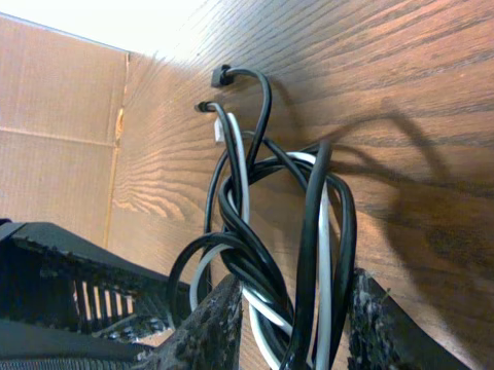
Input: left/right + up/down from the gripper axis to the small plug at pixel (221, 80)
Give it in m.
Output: It's 0.050 m left and 0.037 m up.
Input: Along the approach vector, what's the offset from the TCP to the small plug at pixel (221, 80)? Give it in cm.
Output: That'd be 18.9 cm.
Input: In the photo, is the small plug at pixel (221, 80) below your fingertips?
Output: No.
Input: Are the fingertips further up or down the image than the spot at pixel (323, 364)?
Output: The fingertips are further up in the image.
